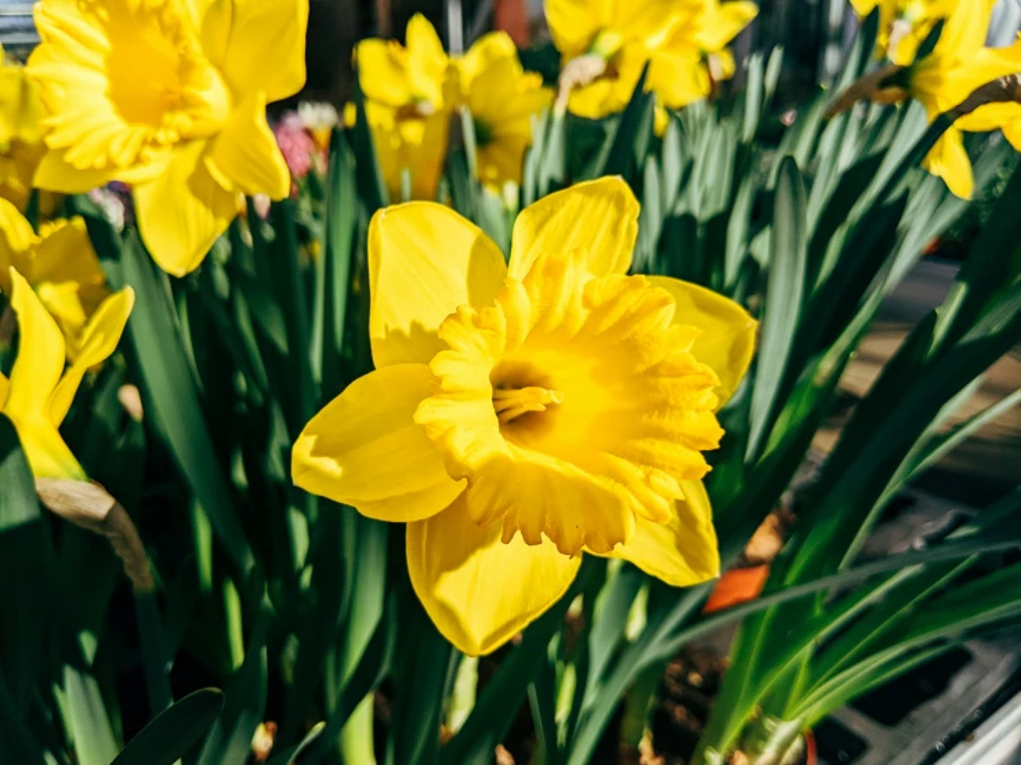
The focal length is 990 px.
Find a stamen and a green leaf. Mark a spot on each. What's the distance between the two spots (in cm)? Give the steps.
Stamen: at (522, 402), depth: about 18.7 cm
Green leaf: at (180, 399), depth: about 19.4 cm
Offset across the image: about 6.7 cm
Depth offset = 19.4 - 18.7 = 0.7 cm
Total distance = sqrt(offset across the image^2 + depth offset^2) = sqrt(6.7^2 + 0.7^2) = 6.7 cm
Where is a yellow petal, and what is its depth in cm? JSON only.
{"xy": [482, 579], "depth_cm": 16.9}
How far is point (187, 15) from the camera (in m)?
0.20
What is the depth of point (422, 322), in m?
0.17
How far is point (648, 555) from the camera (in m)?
0.18
